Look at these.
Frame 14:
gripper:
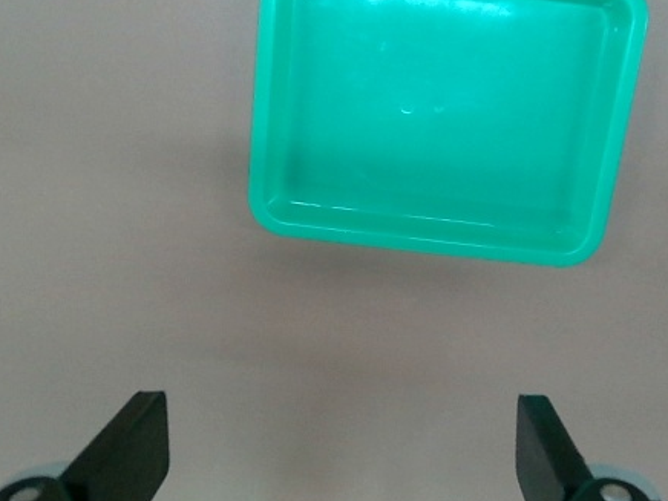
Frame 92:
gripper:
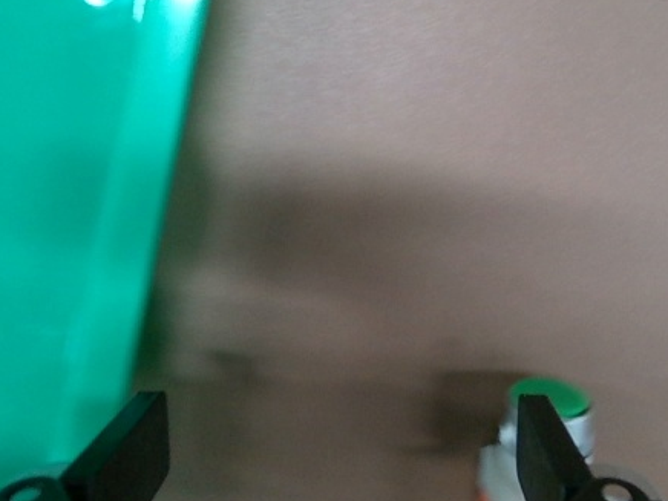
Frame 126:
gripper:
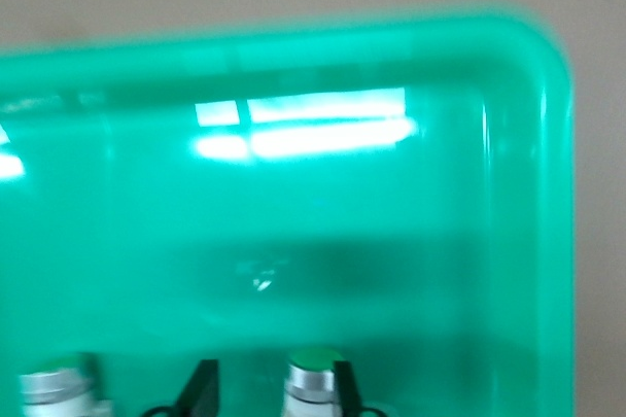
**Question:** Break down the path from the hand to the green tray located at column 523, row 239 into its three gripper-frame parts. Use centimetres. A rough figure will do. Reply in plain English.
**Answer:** Using the gripper's own axes, the move from the fingertips to the green tray located at column 523, row 239 is 11 cm right, 6 cm up and 2 cm forward.

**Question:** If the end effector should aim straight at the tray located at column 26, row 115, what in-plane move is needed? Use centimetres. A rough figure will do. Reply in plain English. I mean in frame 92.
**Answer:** The end effector points straight at the tray located at column 26, row 115 after shifting 10 cm left and 8 cm up.

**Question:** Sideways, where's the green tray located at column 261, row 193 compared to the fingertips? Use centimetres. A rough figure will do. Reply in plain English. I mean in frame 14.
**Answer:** Measured sideways from the fingers, the position of the green tray located at column 261, row 193 is 10 cm left.

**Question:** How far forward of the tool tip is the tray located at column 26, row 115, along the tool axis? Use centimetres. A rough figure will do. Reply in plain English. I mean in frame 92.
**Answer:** Along where the gripper points, the separation between its tips and the tray located at column 26, row 115 is 2 cm.

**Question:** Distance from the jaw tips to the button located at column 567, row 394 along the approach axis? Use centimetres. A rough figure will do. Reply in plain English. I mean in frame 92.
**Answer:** The along-axis distance from the fingertips to the button located at column 567, row 394 works out to 3 cm.

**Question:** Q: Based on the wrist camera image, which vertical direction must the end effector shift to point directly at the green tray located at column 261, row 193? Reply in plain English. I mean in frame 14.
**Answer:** In the camera picture, the vertical way to aim at the green tray located at column 261, row 193 is up.

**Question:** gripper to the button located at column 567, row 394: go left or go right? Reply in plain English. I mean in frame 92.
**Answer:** To reach the button located at column 567, row 394, the hand has to go right.

